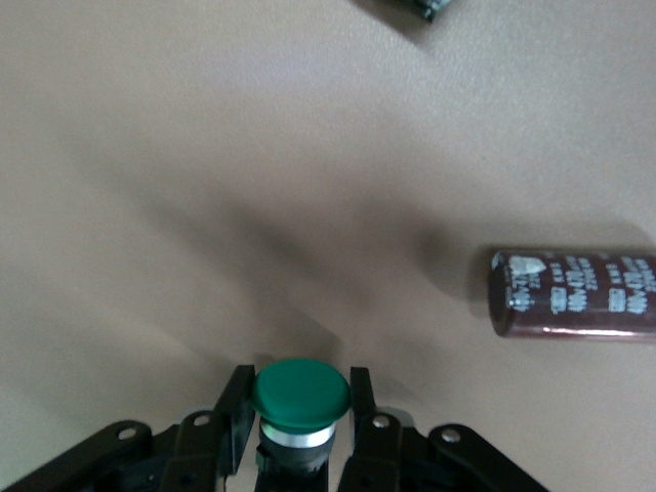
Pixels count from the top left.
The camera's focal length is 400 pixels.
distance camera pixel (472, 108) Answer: 0.131 meters.
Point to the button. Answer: (298, 394)
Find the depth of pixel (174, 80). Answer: 0.141 meters.
